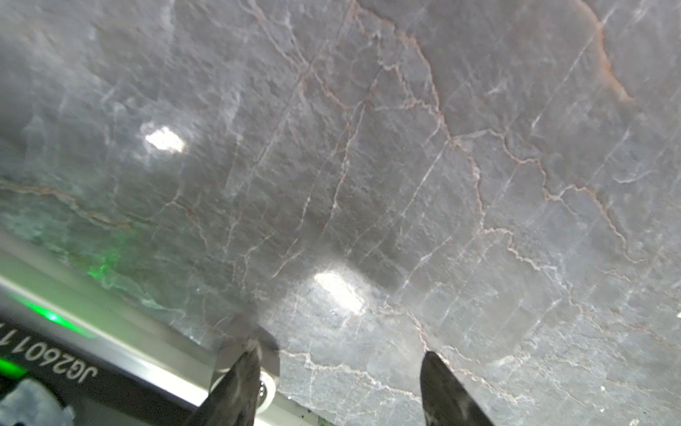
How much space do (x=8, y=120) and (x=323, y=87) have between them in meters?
0.09

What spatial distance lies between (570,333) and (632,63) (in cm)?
11.9

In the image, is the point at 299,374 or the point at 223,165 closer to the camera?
the point at 223,165

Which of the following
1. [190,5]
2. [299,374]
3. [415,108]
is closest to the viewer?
[190,5]

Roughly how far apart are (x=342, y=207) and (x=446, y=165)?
0.132 feet

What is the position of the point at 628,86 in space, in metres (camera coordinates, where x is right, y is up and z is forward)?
(0.107, 0.044, 0.104)

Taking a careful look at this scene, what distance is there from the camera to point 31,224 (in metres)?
0.08

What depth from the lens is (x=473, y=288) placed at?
124 millimetres

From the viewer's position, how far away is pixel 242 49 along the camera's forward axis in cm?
7.6

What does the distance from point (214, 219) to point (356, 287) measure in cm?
5.8

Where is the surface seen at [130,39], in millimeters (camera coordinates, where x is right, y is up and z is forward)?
(-55, 43, 70)

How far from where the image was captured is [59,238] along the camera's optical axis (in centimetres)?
8.4

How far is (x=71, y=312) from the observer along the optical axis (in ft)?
0.29

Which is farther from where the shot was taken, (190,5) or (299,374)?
(299,374)

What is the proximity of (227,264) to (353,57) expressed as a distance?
3.00 inches

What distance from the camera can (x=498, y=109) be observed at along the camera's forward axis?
0.10 meters

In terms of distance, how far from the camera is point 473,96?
0.09 m

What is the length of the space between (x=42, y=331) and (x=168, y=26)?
0.316 ft

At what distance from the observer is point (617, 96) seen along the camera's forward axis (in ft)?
0.34

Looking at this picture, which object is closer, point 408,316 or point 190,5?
point 190,5

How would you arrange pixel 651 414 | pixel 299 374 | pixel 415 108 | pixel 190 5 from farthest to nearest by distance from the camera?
pixel 651 414, pixel 299 374, pixel 415 108, pixel 190 5

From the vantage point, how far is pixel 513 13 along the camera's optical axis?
3.42 inches

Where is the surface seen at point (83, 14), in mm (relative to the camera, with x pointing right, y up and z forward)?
(-65, 47, 67)
